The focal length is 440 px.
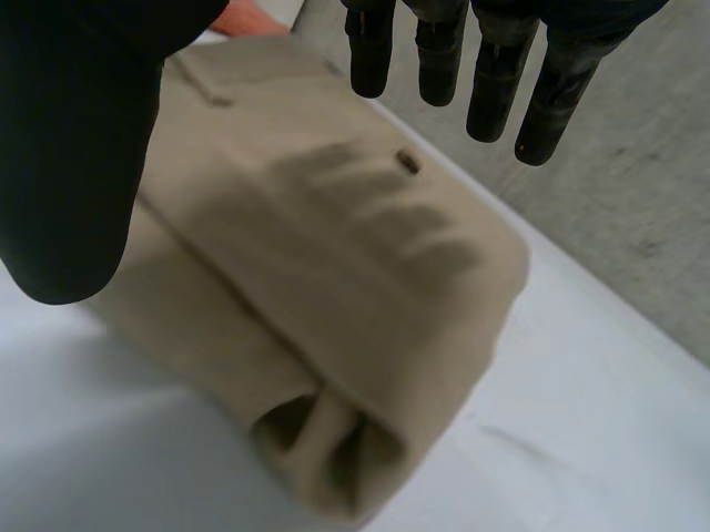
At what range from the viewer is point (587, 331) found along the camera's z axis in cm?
38.0

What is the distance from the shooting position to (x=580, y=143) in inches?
24.57

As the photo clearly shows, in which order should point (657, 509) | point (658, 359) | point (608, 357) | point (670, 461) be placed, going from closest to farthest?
point (657, 509), point (670, 461), point (608, 357), point (658, 359)

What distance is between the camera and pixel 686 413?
13.95 inches

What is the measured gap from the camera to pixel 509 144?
2.245ft

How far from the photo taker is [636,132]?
22.95 inches

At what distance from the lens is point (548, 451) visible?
0.681 feet

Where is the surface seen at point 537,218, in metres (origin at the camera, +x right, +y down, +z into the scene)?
(0.285, -0.067, 0.667)

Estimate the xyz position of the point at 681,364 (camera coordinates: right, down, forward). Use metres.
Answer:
(0.377, 0.116, 0.494)

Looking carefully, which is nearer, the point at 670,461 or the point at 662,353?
the point at 670,461

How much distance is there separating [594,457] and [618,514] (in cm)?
3.1

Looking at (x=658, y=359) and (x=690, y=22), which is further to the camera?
(x=690, y=22)

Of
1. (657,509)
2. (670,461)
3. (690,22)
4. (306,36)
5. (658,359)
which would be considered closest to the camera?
(657,509)

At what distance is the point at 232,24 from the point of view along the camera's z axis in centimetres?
53.9

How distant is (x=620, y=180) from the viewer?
1.961 feet

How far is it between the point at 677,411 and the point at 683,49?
0.465 m

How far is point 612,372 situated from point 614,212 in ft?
1.158

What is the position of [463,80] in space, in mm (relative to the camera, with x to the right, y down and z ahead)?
(185, -301, 719)

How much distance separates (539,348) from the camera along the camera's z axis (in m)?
0.297

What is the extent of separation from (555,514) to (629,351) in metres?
0.295

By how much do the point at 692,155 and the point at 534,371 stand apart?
476 millimetres

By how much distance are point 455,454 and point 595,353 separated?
0.234 m

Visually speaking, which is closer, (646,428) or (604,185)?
(646,428)
